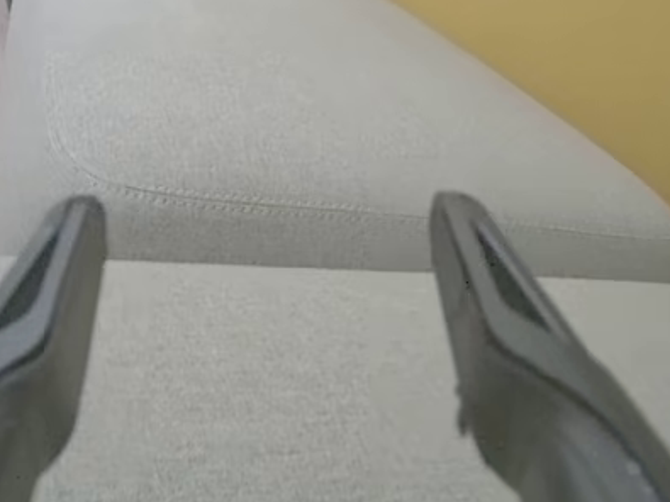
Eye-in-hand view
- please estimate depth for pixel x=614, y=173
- Its depth is about 0.739 m.
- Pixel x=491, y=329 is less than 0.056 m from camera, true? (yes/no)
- no
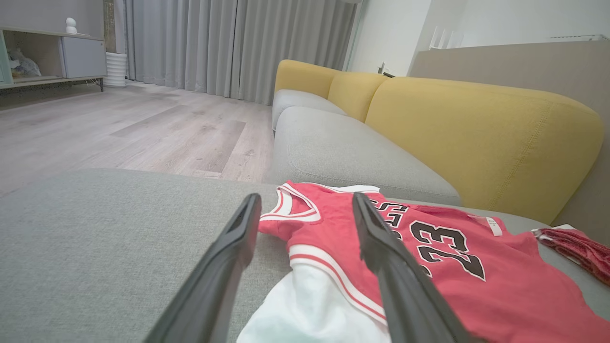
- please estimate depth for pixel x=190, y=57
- Its depth is about 3.120 m.
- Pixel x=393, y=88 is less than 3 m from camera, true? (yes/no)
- yes
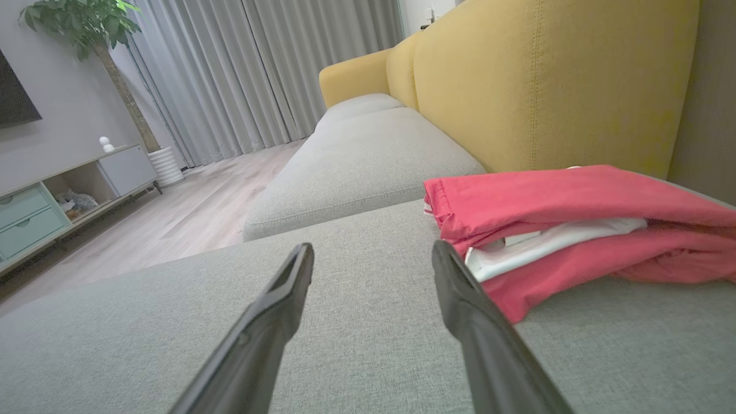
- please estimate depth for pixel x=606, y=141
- Its depth is about 0.519 m.
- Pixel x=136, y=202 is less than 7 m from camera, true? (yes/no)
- yes
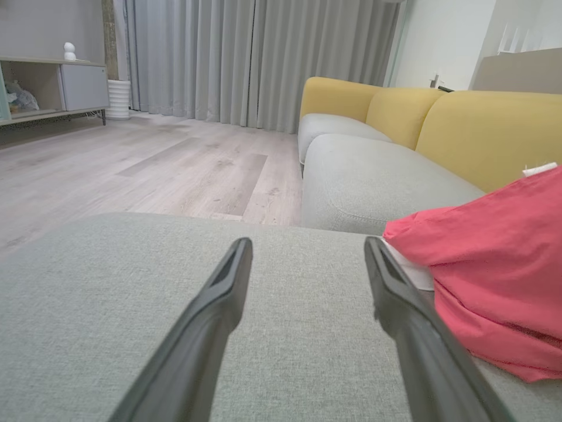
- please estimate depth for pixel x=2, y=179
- Its depth is about 1.354 m.
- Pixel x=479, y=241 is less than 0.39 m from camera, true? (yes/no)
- yes
